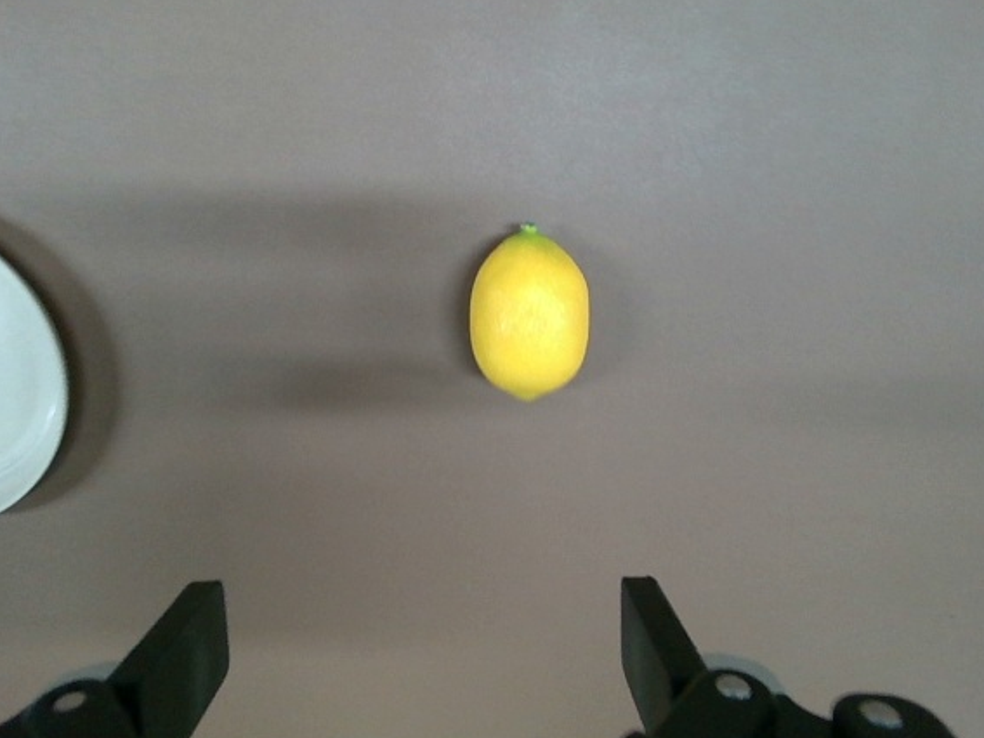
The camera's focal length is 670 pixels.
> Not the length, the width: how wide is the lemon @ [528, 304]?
The real width of the lemon @ [528, 304] is roughly 6.1 cm.
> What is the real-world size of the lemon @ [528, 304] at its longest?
Measured along its longest side, the lemon @ [528, 304] is about 9.3 cm.
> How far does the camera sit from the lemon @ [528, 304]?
From where the picture was taken, the lemon @ [528, 304] is about 33.3 cm away.
